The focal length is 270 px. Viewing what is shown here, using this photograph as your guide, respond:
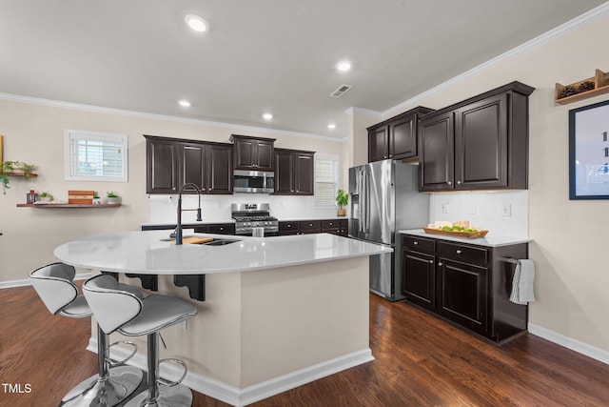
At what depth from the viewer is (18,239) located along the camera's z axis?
4.03 meters

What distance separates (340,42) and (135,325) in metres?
2.82

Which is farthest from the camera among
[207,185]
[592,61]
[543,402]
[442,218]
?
[207,185]

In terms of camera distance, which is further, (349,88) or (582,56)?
(349,88)

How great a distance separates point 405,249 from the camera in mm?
3416

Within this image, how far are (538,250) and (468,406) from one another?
1.76 meters

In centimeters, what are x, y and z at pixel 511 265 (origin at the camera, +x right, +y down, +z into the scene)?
(197, 59, 255)

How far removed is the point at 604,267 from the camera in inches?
87.7

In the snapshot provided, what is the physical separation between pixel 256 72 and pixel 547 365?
3.99m

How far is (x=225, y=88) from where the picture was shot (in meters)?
3.70

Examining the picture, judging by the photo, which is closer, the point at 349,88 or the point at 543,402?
the point at 543,402

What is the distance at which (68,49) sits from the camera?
2754 mm

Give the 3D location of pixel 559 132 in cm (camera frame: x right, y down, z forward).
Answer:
(236, -65, 248)

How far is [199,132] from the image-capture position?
514 cm

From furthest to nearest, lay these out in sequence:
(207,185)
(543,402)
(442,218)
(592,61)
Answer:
1. (207,185)
2. (442,218)
3. (592,61)
4. (543,402)

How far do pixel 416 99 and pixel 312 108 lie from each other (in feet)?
5.23

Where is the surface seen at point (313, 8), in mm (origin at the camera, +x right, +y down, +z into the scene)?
(73, -1577, 2168)

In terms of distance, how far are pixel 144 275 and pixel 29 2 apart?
7.72ft

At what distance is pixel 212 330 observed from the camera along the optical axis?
1.82 meters

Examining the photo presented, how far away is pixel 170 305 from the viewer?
1704mm

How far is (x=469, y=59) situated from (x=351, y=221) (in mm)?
2511

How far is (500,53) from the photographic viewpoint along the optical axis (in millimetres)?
2871

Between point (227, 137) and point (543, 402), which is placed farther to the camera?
point (227, 137)
